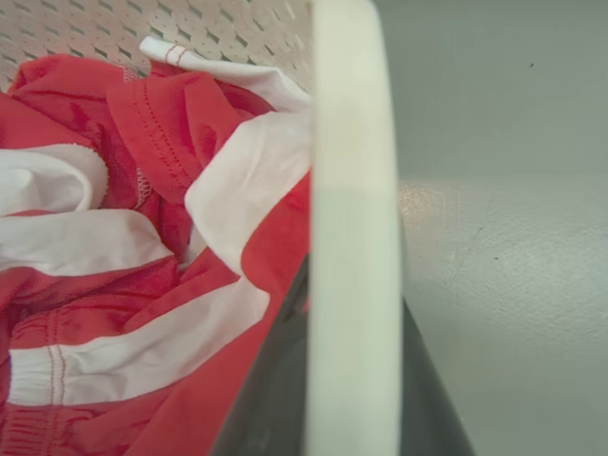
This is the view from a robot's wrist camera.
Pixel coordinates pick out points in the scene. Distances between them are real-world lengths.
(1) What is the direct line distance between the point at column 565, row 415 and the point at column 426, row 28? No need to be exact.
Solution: Approx. 194mm.
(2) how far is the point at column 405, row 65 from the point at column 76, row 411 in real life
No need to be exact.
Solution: Approx. 204mm.
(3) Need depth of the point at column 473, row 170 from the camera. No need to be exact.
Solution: Approx. 191mm.
